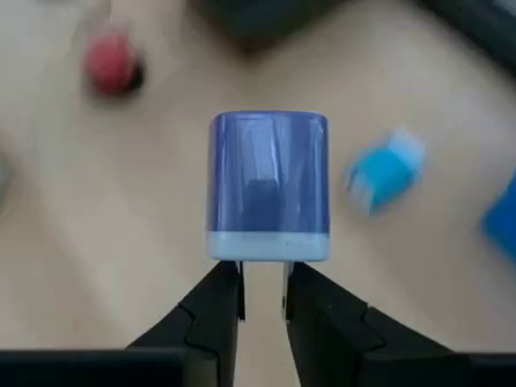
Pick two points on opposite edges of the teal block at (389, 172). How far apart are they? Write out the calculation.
True size ≈ 3.0 cm
Edges: (370, 149), (405, 191)
Size in pixels = √((405 − 370)² + (191 − 149)²) = 55 px
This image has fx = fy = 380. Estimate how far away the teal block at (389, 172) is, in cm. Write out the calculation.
Distance from the camera = focal length × true size / size in pixels = 380 × 3.0 / 55 = 20.7 cm
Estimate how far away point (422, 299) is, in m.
0.21
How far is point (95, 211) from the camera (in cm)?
23.4
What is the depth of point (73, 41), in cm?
28.0
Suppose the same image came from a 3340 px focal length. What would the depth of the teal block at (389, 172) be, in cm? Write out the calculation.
Distance from the camera = focal length × true size / size in pixels = 3340 × 3.0 / 55 = 182.2 cm
